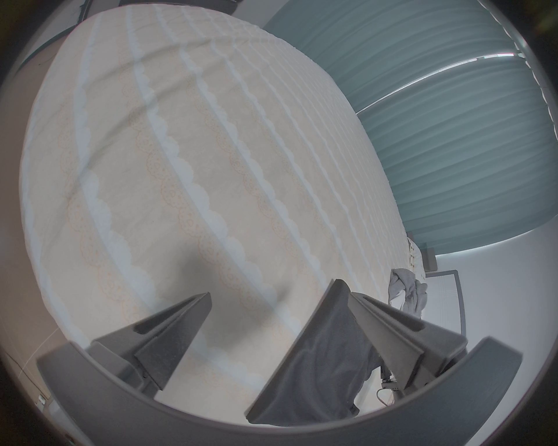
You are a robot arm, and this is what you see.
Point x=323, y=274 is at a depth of 206 mm.
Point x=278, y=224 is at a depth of 174 mm.
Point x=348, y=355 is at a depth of 183 mm.
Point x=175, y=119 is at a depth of 115 mm.
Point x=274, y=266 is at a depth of 157 mm.
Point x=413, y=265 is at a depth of 865 mm.
